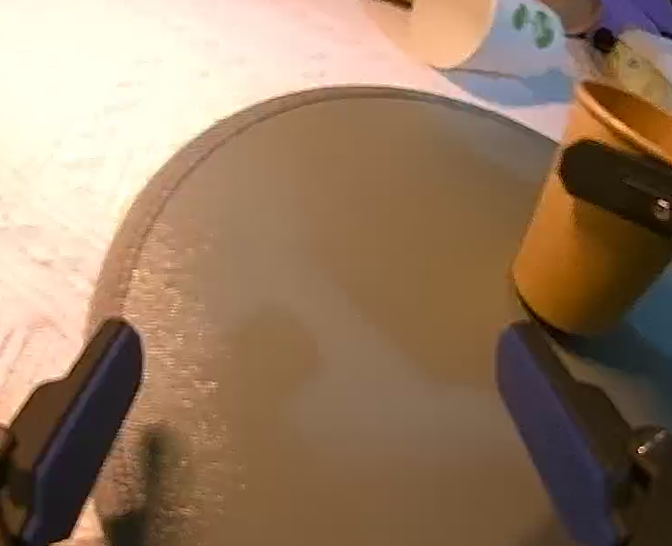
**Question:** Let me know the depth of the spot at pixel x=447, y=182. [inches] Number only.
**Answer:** 9

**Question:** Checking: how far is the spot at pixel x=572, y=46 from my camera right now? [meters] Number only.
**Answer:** 0.43

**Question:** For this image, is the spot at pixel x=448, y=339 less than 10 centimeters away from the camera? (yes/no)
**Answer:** No

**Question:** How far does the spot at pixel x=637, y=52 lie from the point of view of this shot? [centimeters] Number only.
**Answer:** 37

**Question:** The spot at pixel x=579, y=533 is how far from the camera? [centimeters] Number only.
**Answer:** 8

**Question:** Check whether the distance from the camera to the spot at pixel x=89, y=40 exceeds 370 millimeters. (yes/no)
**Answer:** No

